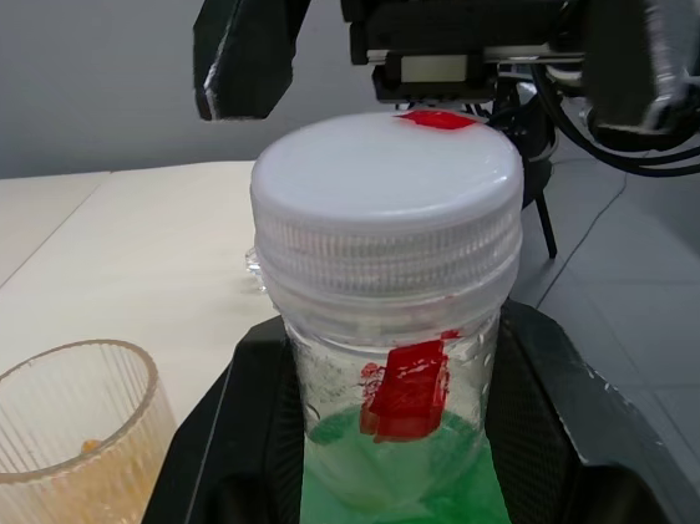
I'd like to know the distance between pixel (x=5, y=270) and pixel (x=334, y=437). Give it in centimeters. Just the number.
47.0

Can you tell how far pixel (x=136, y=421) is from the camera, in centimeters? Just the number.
16.5

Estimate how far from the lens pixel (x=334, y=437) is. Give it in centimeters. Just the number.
8.0

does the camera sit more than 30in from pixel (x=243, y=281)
no

